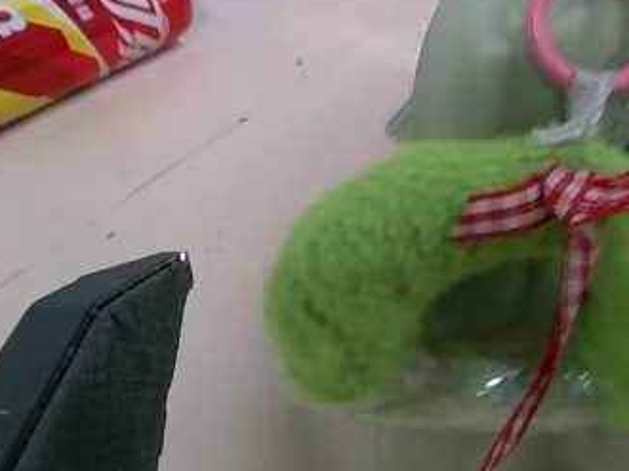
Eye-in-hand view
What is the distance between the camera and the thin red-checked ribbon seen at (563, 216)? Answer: 10.0 cm
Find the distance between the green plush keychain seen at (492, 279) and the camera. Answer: 11.4 cm
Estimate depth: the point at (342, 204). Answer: 11.7 cm
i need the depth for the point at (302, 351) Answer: 12.4 cm
